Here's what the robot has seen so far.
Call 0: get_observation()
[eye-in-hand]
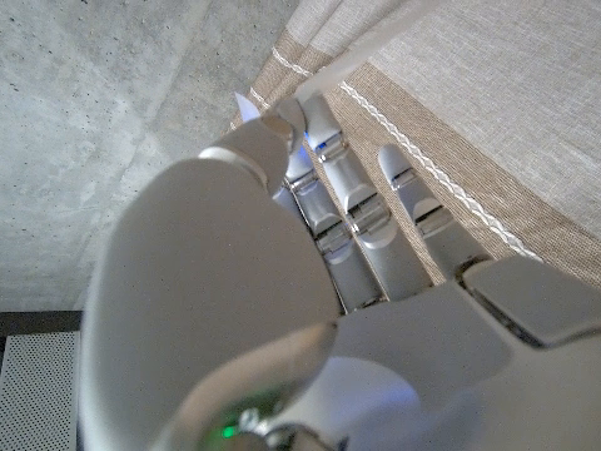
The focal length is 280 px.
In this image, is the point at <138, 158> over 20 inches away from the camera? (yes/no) yes
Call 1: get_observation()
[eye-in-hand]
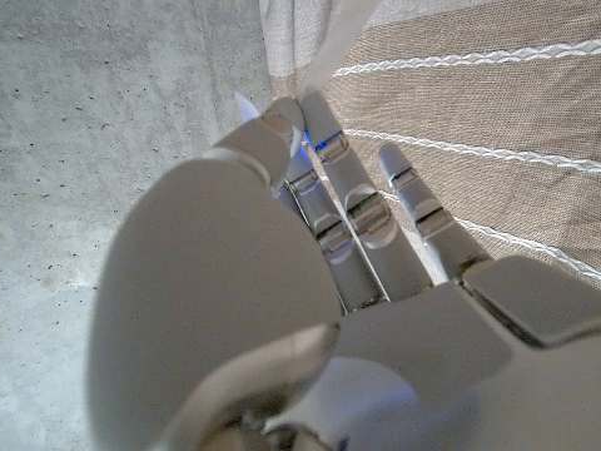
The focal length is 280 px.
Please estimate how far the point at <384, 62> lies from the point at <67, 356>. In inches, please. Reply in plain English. 35.6 inches or so.
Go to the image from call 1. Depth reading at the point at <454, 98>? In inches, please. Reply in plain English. Around 14.9 inches.
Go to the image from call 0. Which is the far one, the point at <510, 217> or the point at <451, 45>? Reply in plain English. The point at <451, 45> is more distant.
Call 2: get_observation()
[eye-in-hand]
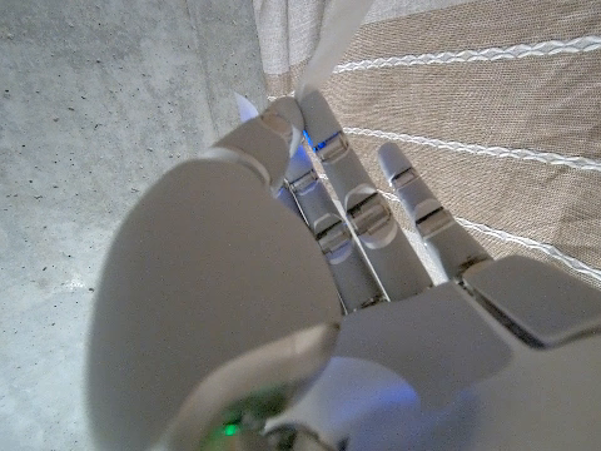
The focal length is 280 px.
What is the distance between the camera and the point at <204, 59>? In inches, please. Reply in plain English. The camera is 26.5 inches from the point at <204, 59>.
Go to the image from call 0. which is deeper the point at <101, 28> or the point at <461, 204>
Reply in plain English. Looks like the point at <101, 28>.
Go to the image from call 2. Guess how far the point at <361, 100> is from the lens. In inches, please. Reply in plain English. Approximately 20.4 inches.
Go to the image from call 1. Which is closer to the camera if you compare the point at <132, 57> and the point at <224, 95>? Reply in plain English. Closer: the point at <132, 57>
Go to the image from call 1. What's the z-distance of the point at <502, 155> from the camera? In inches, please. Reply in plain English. Approximately 13.6 inches.
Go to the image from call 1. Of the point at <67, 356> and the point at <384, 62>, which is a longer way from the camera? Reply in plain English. I'd go with the point at <67, 356>.
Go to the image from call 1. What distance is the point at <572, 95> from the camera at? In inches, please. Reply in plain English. 10.7 inches, roughly.
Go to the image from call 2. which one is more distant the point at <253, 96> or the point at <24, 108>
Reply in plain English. the point at <253, 96>
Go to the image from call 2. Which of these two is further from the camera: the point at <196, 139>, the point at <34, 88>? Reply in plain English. The point at <196, 139> is further away.
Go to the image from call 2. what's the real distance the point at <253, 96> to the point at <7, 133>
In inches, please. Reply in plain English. Approximately 18.3 inches.
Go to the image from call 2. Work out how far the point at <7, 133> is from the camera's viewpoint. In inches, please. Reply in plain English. The depth is 21.4 inches.
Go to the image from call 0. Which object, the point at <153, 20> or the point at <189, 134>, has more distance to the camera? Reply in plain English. The point at <189, 134> is the more distant one.
